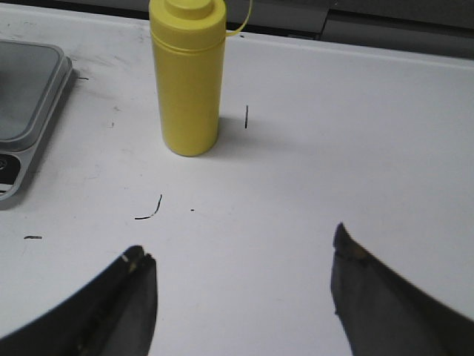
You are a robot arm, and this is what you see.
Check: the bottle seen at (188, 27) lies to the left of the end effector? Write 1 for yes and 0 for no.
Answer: 1
